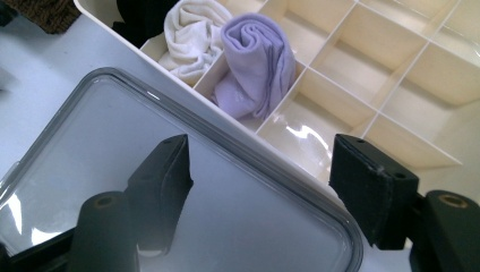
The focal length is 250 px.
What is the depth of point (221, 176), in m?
0.214
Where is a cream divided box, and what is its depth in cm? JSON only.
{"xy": [346, 96], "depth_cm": 17.4}
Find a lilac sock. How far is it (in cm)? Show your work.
Location: (250, 91)
Opposite edges: (249, 114), (262, 16)
Size in pixels = sqrt((262 - 249)**2 + (114 - 16)**2) = 99 px
True size ~ 6.9 cm
Distance = focal length * true size / size in pixels = 250 * 6.9 / 99 = 17.4 cm
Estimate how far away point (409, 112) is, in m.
0.206
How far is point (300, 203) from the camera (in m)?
0.201
